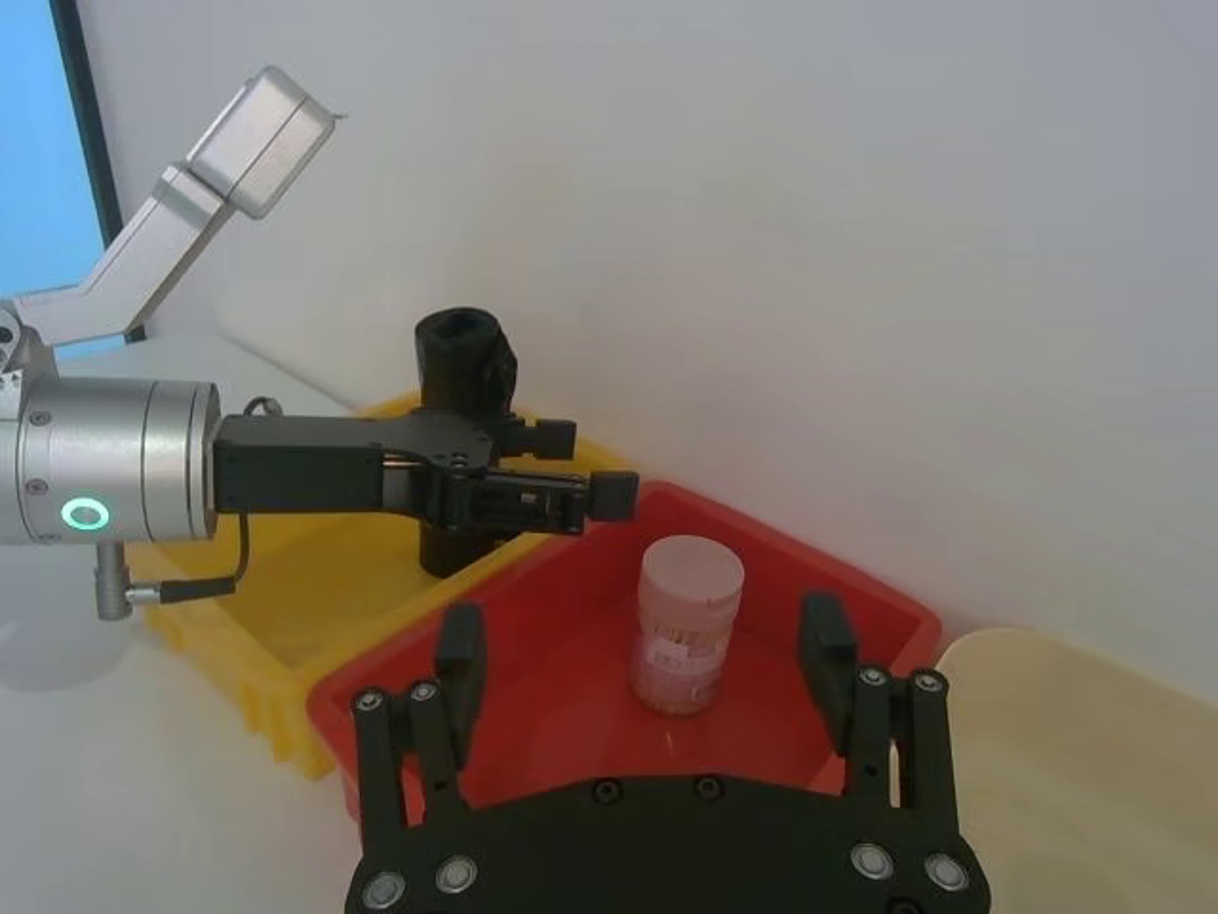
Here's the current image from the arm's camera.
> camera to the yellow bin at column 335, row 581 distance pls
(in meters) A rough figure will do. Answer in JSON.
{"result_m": 0.44}
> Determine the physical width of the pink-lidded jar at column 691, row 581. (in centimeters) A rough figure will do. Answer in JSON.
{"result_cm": 4}
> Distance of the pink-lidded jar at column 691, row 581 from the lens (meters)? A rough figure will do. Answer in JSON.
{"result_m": 0.35}
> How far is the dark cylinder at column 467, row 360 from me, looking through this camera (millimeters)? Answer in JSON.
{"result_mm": 373}
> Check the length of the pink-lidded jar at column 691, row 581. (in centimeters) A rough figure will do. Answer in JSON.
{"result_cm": 9}
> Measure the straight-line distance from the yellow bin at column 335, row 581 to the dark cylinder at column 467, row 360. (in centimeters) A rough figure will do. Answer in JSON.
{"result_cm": 17}
